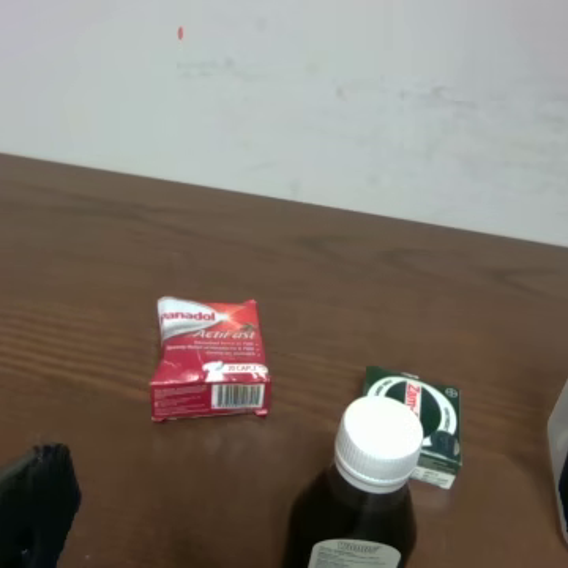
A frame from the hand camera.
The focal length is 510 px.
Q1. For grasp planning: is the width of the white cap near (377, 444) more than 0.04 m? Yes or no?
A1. no

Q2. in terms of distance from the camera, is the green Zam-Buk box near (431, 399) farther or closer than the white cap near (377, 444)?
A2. farther

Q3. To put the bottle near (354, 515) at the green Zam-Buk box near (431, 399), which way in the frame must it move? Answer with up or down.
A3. up

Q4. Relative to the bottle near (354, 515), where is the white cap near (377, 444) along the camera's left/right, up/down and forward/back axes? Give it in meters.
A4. 0.007 to the right / 0.029 up / 0.010 back

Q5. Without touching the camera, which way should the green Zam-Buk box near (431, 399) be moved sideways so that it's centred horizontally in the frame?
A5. left

